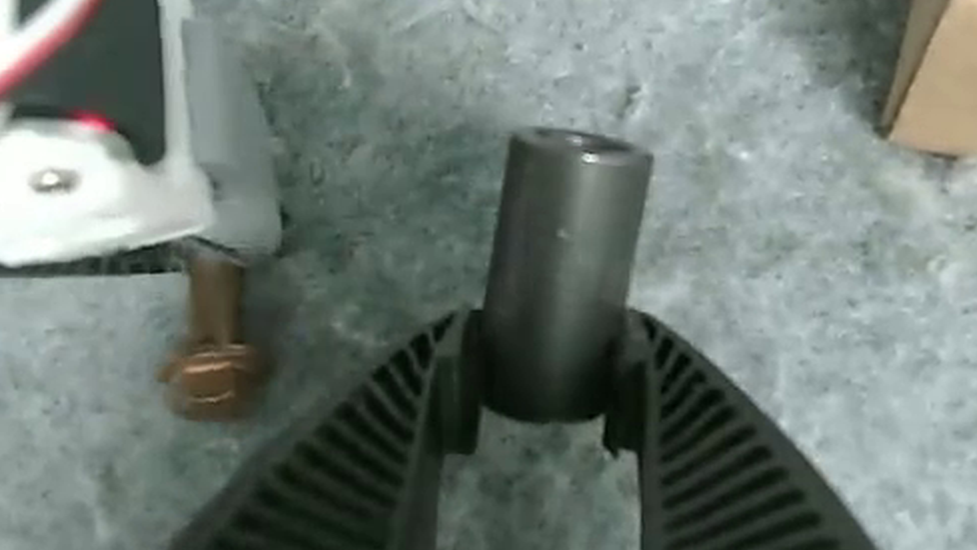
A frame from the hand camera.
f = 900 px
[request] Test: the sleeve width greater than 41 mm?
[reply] no
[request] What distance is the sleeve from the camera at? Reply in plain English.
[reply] Maybe 122 mm.
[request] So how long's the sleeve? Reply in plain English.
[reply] 41 mm.
